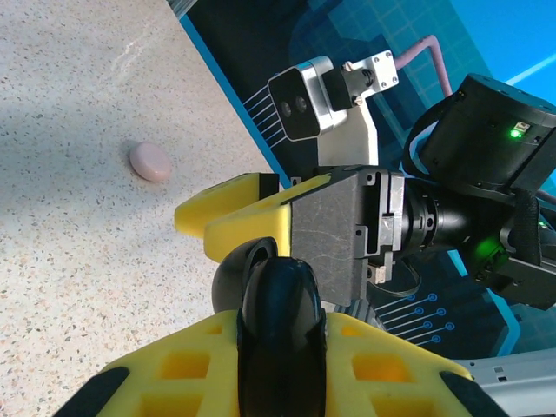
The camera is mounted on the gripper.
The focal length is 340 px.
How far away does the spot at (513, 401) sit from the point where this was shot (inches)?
It's about 13.7 in away.
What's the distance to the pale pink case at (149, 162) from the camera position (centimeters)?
37.8 cm from the camera.
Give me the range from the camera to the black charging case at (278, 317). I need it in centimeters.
Somewhere near 7.4 cm.
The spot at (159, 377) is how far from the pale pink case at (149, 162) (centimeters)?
Estimated: 34.2 cm.
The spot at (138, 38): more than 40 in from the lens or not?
No.
